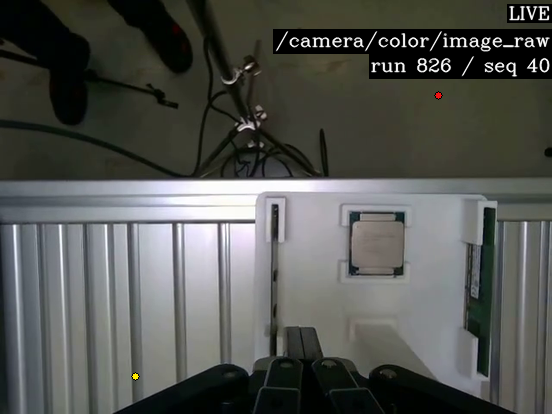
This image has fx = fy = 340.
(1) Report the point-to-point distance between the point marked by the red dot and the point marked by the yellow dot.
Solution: roughly 120.8 cm
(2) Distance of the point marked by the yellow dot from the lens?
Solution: roughly 29.7 cm
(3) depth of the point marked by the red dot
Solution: roughly 114.1 cm
